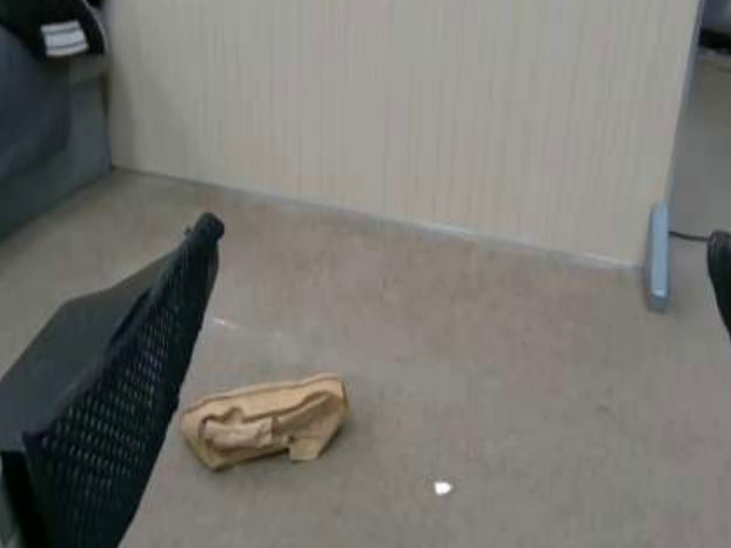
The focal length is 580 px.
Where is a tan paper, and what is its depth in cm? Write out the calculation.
Location: (294, 416)
Opposite edges: (185, 438), (347, 412)
Apparent size = sqrt((347 - 185)^2 + (438 - 412)^2) = 164 px
True size ≈ 18.3 cm
Distance = focal length * true size / apparent size = 580 * 18.3 / 164 = 64.7 cm
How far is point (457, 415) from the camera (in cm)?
76.7
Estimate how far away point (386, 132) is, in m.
1.172
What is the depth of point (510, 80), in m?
1.095
